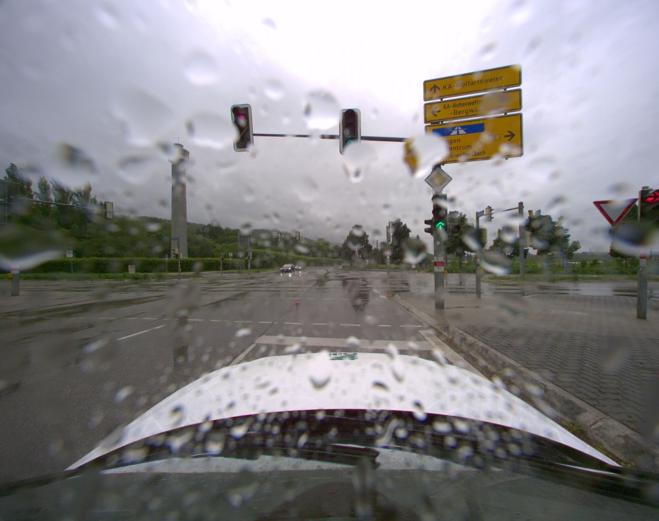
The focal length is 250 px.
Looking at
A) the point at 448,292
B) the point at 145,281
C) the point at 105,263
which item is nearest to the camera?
the point at 448,292

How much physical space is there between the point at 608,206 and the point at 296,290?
1218 centimetres

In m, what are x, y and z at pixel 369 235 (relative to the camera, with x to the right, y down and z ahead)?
(7.75, -5.17, 54.51)

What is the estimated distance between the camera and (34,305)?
10103mm

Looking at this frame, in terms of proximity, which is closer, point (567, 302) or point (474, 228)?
point (567, 302)

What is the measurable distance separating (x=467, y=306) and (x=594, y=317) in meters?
2.89

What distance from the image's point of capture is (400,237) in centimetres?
4610

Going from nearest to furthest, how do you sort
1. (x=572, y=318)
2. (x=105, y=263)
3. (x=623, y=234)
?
(x=572, y=318) < (x=623, y=234) < (x=105, y=263)

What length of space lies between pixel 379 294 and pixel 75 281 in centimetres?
3356

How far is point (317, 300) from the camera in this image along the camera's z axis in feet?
31.9

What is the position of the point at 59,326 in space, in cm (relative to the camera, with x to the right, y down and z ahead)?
(-709, 171, 636)

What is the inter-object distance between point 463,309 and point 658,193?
5.31m

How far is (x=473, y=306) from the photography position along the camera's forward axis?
7886 millimetres

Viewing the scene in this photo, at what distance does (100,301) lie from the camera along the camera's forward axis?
10.9 metres

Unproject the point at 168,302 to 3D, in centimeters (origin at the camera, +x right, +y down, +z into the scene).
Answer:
(-657, 171, 981)

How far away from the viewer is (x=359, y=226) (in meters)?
54.3

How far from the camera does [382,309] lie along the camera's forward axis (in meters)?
7.48

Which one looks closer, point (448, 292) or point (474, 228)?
point (448, 292)

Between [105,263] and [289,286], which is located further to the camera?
[105,263]

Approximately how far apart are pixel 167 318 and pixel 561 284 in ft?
65.2

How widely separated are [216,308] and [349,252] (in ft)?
153

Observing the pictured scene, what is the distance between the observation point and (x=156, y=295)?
1259 centimetres

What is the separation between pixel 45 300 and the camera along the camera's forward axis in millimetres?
11424
